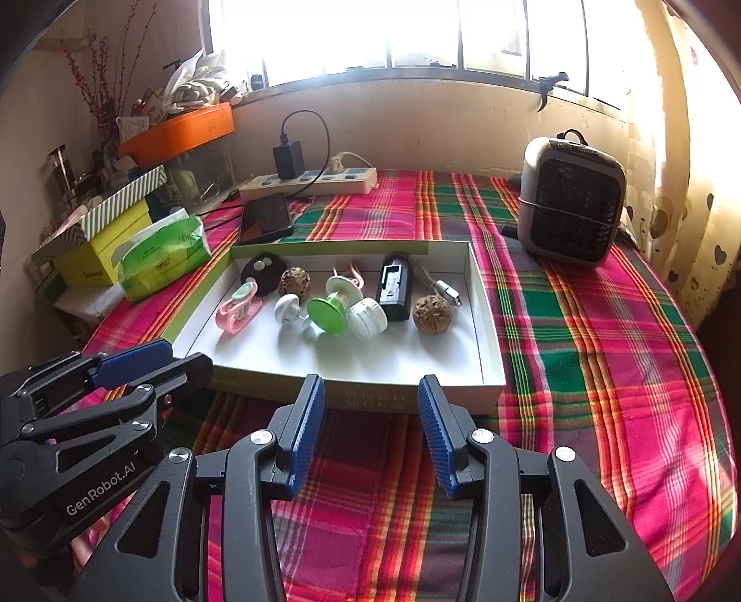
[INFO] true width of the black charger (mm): 26
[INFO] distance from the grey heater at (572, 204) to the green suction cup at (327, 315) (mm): 257
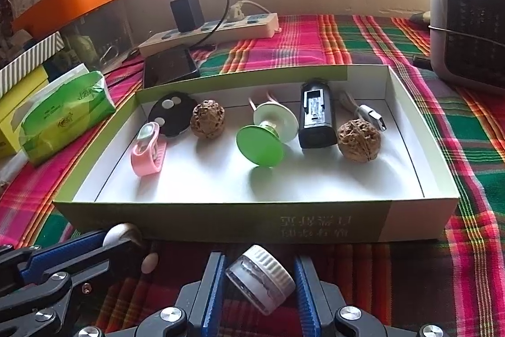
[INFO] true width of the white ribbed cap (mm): 26
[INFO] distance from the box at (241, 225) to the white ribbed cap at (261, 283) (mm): 38
